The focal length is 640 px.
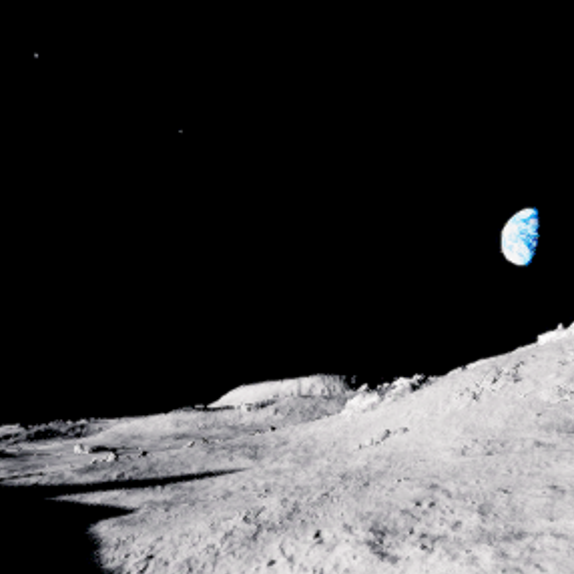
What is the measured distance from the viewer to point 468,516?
2732 centimetres

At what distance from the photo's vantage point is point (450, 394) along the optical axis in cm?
6642

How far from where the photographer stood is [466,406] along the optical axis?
58.8 meters

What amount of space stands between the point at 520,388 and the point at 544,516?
1356 inches

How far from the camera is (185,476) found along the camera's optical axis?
66.5 m

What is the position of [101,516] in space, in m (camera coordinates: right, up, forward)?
(-14.84, -19.06, 50.46)

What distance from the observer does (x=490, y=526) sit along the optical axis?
981 inches

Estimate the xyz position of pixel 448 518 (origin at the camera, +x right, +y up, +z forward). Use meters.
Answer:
(7.50, -10.97, 27.98)

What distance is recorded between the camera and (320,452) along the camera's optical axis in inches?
2539

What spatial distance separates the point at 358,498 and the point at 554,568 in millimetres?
19706

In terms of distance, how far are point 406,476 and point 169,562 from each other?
16.0 meters

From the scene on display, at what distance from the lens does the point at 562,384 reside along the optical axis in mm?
52818

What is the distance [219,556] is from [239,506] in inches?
457

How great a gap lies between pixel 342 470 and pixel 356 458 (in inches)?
216

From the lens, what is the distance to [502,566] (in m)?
19.7

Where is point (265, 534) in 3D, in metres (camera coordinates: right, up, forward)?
(-1.11, -13.93, 33.68)

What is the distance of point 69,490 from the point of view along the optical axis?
6607 centimetres

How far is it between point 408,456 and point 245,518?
16645 millimetres
